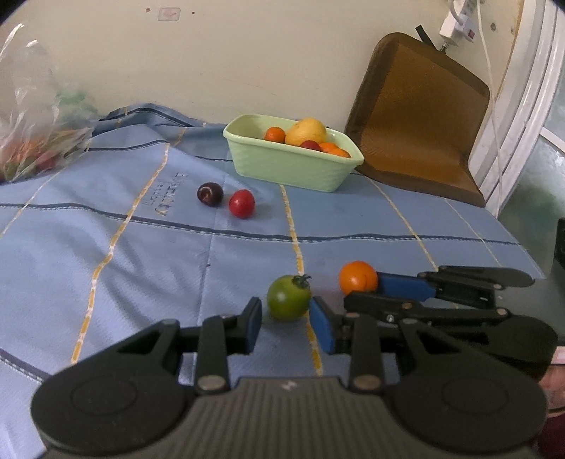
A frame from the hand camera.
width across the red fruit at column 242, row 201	25mm
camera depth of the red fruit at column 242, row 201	239mm
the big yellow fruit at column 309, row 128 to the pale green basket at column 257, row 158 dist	120mm
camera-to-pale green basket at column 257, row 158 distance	292mm
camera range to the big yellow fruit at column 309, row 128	362mm
